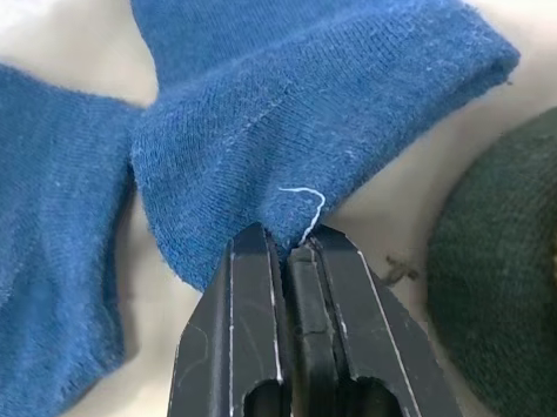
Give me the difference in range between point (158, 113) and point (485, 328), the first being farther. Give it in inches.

0.9

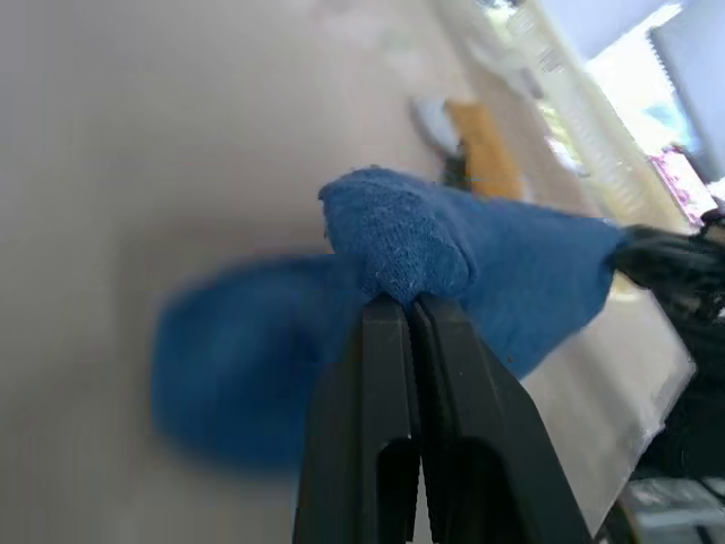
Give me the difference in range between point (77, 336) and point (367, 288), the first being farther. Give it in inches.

0.8

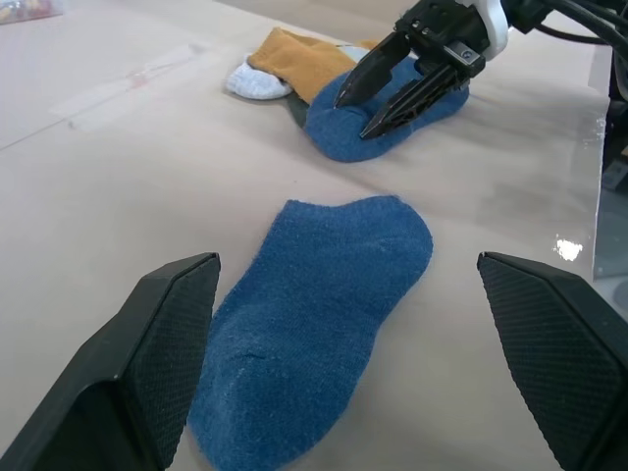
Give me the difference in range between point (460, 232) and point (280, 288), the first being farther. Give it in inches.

2.1

